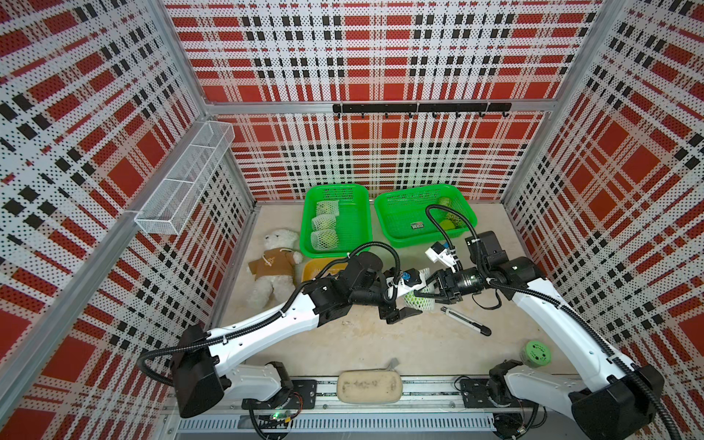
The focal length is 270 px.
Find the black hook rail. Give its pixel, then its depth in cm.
(410, 108), 90.0 cm
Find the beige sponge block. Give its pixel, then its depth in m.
(356, 386), 0.726 m
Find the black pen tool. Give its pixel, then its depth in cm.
(482, 329), 86.0 cm
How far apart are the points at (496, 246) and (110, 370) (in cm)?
88.8
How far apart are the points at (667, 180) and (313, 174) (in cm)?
108.7
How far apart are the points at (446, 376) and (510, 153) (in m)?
0.869
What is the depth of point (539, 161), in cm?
104.5
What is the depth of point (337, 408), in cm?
73.5
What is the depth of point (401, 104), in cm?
90.9
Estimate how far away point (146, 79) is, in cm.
69.6
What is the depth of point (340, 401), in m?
0.722
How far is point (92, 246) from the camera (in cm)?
55.5
